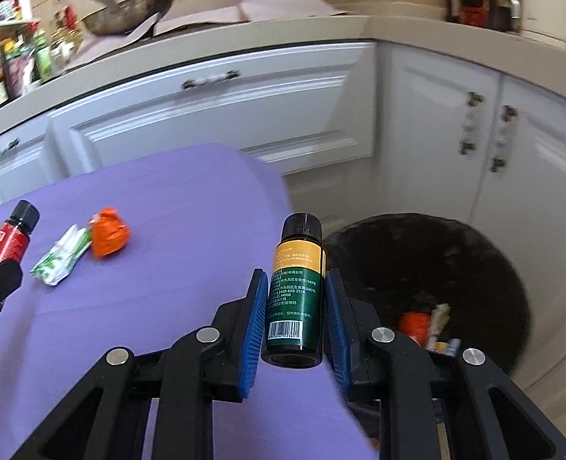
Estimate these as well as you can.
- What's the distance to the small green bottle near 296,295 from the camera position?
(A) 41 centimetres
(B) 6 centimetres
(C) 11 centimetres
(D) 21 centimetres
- (C) 11 centimetres
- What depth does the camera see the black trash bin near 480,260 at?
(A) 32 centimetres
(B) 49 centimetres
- (A) 32 centimetres
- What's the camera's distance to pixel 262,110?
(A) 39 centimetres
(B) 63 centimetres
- (B) 63 centimetres
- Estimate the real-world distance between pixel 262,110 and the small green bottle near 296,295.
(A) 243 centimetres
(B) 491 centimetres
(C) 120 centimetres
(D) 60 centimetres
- (D) 60 centimetres
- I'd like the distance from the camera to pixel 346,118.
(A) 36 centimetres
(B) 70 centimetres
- (B) 70 centimetres
